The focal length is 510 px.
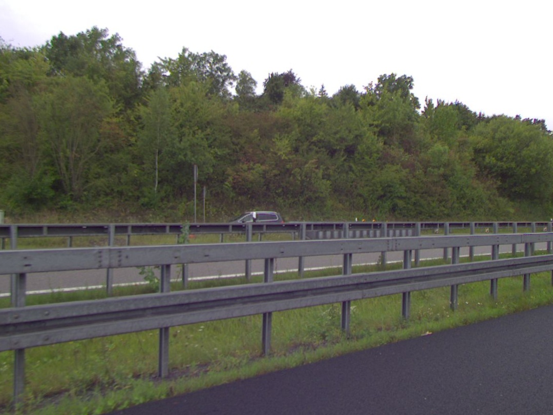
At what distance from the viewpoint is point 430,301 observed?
9.64 meters

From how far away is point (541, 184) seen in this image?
2303 inches

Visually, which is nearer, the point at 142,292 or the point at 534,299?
the point at 142,292

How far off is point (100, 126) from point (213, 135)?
932 centimetres

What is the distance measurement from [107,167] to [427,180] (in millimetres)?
29402

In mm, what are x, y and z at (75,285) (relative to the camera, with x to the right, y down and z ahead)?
(-3533, 1314, 8982)

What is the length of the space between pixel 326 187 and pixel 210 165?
10.7 m

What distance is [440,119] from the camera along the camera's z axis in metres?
58.2

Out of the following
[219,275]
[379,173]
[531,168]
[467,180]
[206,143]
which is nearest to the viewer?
[219,275]

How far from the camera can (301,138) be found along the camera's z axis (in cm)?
4762

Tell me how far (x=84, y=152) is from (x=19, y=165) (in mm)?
4243

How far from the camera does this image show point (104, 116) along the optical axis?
3919cm

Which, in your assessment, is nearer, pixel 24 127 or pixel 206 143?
pixel 24 127

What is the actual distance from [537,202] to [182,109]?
149 ft

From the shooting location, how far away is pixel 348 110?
47865 millimetres

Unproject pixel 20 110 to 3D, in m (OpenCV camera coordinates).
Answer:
(-16.86, -6.16, 33.93)

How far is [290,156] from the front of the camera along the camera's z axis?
43.2m

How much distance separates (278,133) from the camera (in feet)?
141

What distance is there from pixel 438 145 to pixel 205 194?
25.2 metres

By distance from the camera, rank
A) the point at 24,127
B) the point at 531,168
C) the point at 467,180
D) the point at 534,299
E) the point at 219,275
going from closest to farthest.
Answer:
the point at 534,299, the point at 219,275, the point at 24,127, the point at 467,180, the point at 531,168

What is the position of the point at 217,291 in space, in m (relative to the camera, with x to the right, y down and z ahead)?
(-1.02, 1.40, 8.77)

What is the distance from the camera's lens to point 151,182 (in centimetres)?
3944
